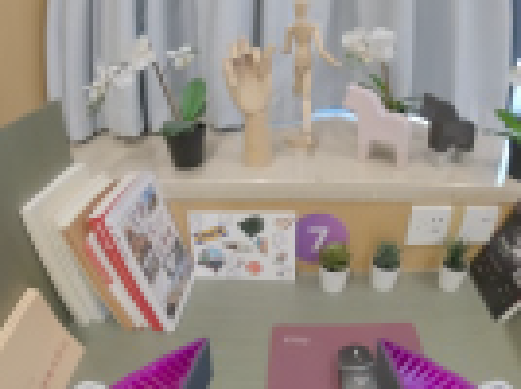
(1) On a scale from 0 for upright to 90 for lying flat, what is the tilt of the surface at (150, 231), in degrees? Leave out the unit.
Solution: 13
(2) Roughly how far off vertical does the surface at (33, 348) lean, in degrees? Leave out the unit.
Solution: 10
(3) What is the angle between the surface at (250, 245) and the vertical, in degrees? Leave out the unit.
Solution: 9
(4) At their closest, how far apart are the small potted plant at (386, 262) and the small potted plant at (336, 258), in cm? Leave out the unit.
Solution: 5.0
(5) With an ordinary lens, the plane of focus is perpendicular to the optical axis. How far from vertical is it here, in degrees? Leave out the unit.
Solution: 28
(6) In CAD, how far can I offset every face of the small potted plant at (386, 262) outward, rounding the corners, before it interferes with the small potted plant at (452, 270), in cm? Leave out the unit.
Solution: 9.8
